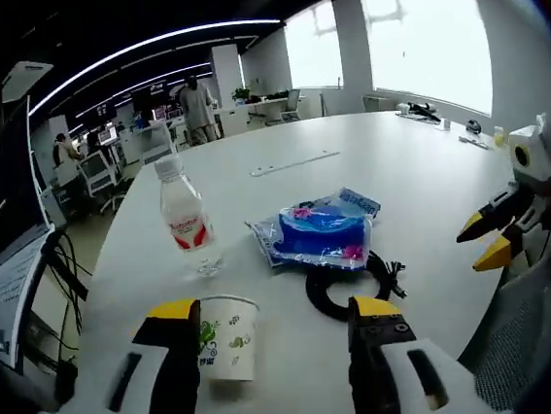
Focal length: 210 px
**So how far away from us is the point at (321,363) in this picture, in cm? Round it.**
Roughly 16 cm.

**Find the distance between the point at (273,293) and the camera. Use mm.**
I'd say 249 mm.

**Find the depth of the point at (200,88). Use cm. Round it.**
I'd estimate 226 cm.

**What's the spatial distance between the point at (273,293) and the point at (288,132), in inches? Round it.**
33 in or so.

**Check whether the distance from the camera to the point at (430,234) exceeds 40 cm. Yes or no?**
no

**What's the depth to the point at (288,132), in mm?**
Estimated at 931 mm.

